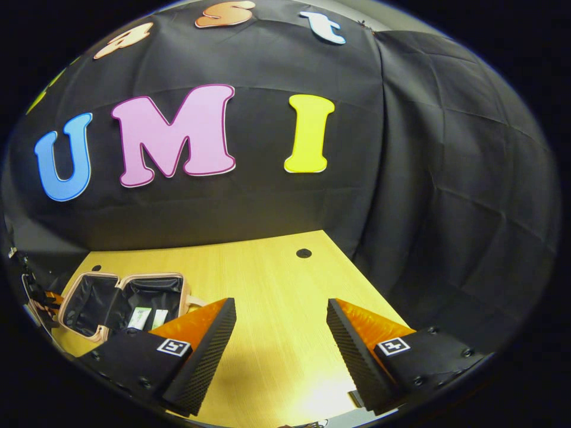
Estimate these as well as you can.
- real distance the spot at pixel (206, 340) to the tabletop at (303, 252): 622 mm.
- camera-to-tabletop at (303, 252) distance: 681 mm.
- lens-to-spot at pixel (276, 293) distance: 488 mm.
